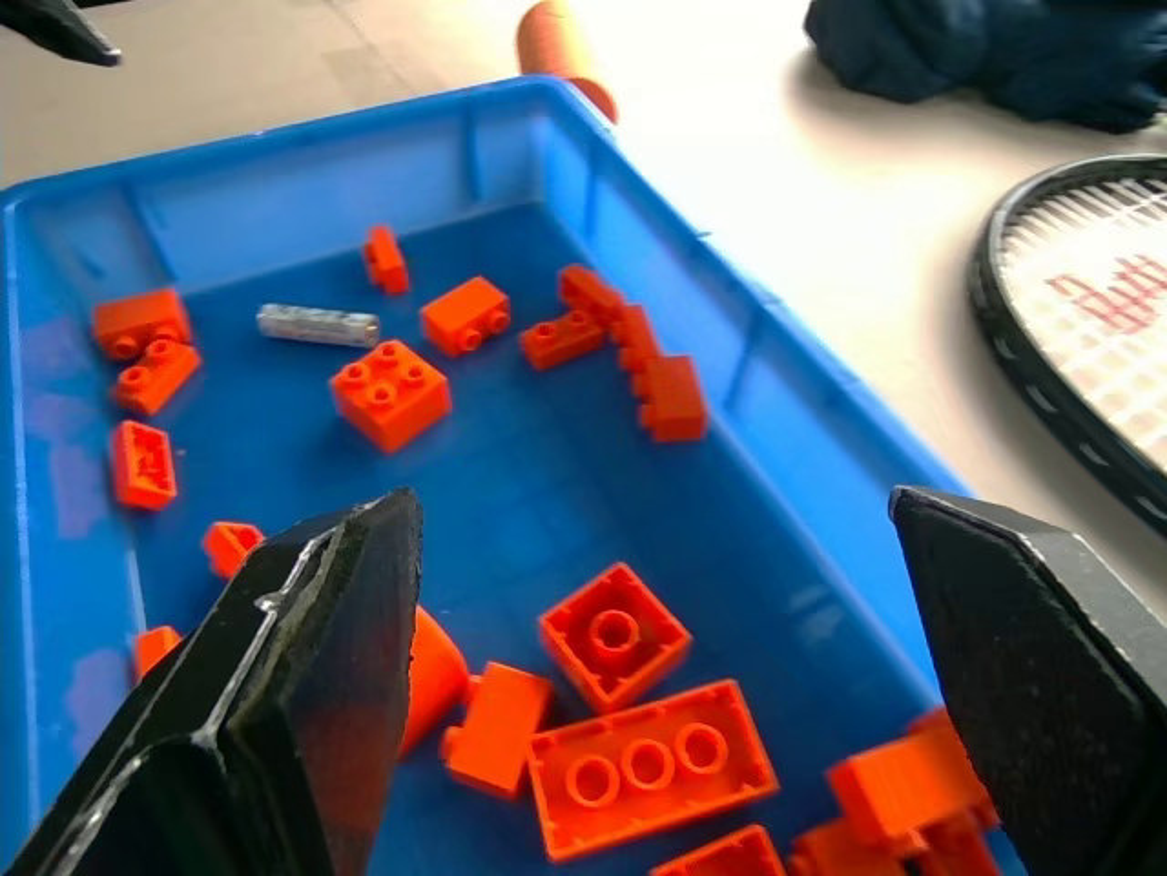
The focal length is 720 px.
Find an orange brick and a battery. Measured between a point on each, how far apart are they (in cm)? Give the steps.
Orange brick: pixel (471, 311), depth ≈ 28.8 cm
Battery: pixel (281, 320), depth ≈ 28.8 cm
Difference in the image plane ≈ 7.6 cm
Depth difference = 28.8 − 28.8 = 0.0 cm
Distance = √(difference in the image plane² + depth difference²) = √(7.6² + 0.0²) = 7.6 cm
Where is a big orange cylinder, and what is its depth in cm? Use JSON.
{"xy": [553, 46], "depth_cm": 37.2}
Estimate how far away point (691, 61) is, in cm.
45.9
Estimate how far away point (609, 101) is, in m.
0.363
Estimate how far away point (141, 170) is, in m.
0.273
